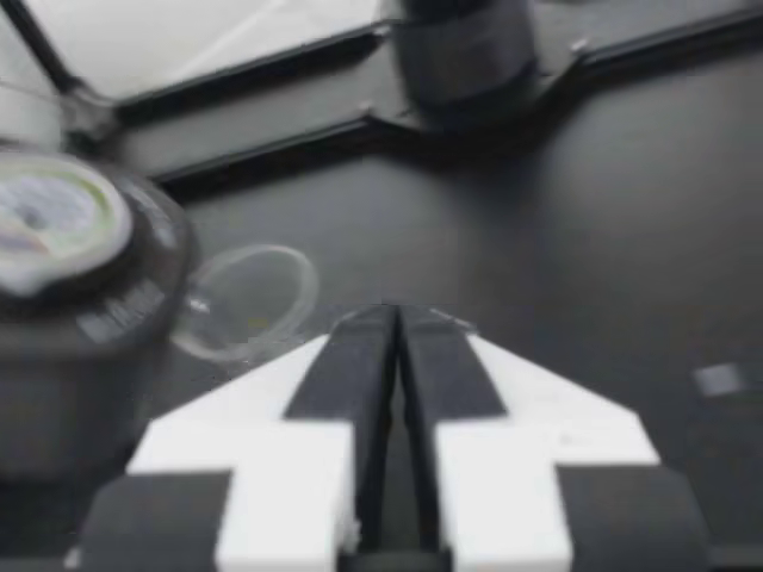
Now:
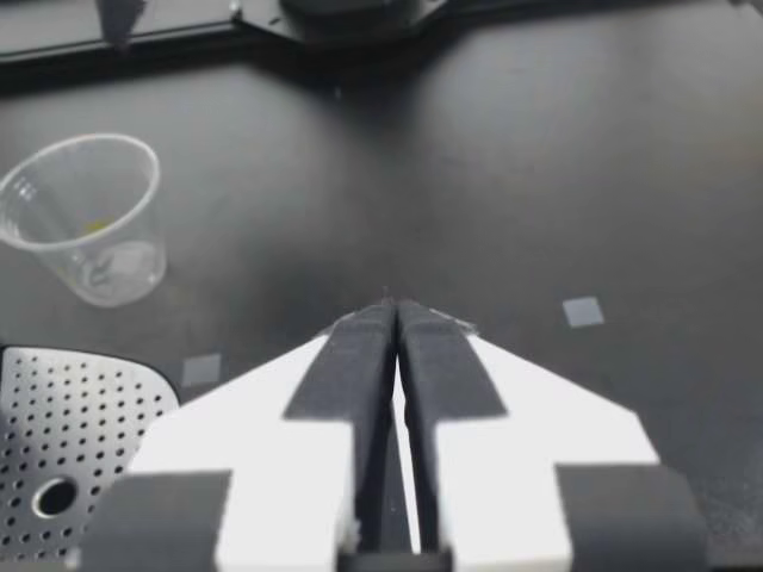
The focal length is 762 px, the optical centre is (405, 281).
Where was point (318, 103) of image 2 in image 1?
[447, 187]
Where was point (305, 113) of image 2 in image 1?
[436, 199]
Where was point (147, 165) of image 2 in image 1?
[299, 271]
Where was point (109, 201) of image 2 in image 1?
[269, 304]
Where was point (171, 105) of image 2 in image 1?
[315, 203]
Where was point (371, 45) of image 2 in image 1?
[492, 125]
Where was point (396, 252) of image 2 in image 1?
[531, 329]
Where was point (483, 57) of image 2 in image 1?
[602, 123]
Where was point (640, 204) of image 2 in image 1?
out of view
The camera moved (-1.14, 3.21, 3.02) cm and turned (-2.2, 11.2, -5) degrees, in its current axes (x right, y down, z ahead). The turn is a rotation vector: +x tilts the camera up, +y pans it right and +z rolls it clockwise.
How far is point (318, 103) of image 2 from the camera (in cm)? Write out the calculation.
In image 1: (447, 187)
Lens distortion: small
Without the rotation = (447, 187) rotated by (2.2, -11.2, 5) degrees = (307, 154)
Shift in y = 154 − 103 = 51 px
Pixels from centre = 154 − 281 = -127 px
Depth = (focal length × move down − pixels from centre × move ahead) ÷ shift = (762 × 3.21 − (-127) × 3.02) ÷ 51 = (2446.02 − (-383.54)) ÷ 51 = 2829.56 ÷ 51 = 55.5 cm
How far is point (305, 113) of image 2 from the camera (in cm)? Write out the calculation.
In image 1: (436, 199)
Lens distortion: small
Without the rotation = (436, 199) rotated by (2.2, -11.2, 5) degrees = (295, 165)
Shift in y = 165 − 113 = 52 px
Pixels from centre = 165 − 281 = -116 px
Depth = (focal length × move down − pixels from centre × move ahead) ÷ shift = (762 × 3.21 − (-116) × 3.02) ÷ 52 = (2446.02 − (-350.32)) ÷ 52 = 2796.34 ÷ 52 = 53.8 cm
